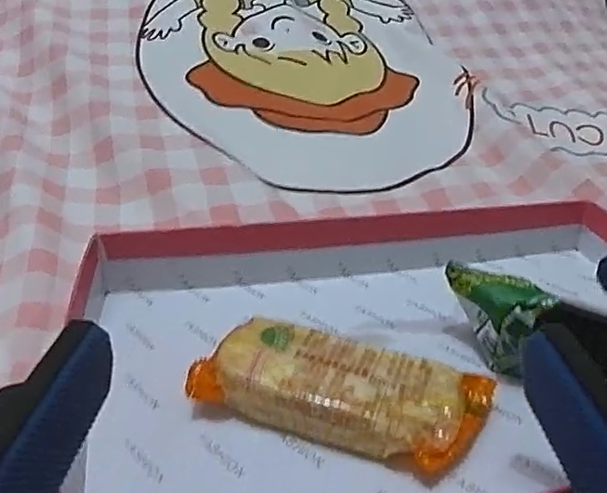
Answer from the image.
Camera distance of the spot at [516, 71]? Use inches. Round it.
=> 20 inches
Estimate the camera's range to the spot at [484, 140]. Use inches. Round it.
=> 16 inches
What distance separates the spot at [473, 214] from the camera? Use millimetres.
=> 308 millimetres
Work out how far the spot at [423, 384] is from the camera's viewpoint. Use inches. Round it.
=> 8 inches
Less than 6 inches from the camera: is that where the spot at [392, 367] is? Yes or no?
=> No
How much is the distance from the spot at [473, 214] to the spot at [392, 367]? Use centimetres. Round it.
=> 13 centimetres
